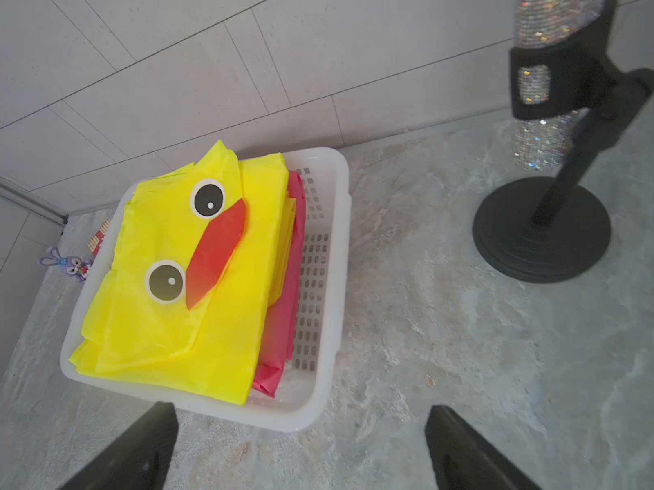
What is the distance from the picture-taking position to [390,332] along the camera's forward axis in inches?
12.55

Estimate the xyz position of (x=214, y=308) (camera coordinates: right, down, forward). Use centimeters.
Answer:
(-11.7, 6.2, 27.3)

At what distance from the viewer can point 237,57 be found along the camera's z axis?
343 millimetres

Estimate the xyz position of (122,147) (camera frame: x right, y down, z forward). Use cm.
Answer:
(-36.4, -16.1, 46.0)

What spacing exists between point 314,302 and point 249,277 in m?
0.114

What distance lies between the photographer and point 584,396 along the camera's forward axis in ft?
0.837

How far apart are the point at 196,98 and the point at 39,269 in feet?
2.102

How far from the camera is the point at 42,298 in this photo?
56.2 cm

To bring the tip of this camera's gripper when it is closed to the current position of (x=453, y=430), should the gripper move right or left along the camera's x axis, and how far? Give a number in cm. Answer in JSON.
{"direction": "right", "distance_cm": 4.4}

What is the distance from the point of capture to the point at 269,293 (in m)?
0.264

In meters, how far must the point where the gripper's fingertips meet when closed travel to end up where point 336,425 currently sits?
0.241

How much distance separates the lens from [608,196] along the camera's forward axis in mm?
318

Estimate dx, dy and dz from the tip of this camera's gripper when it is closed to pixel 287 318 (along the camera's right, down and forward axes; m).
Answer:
(-0.032, 0.014, 0.173)

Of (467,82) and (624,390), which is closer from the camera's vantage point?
(624,390)

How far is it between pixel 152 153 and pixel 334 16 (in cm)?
36.5

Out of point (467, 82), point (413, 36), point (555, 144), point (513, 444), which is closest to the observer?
point (555, 144)

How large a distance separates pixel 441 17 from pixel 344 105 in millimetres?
138

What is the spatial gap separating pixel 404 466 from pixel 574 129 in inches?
11.52

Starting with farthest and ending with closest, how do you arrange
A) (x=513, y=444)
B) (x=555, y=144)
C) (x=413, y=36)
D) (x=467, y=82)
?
(x=467, y=82)
(x=413, y=36)
(x=513, y=444)
(x=555, y=144)

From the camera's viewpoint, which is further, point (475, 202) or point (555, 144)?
point (475, 202)

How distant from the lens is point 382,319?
1.073 ft

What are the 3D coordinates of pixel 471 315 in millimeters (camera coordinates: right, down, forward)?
(151, 70, 304)

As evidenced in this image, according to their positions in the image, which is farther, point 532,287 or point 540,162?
point 532,287

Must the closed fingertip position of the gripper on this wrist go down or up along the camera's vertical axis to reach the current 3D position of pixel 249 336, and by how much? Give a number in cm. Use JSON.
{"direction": "down", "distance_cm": 2.6}

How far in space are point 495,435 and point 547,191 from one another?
0.211 metres

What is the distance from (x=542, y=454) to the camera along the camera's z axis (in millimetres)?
245

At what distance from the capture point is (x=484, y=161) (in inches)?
14.64
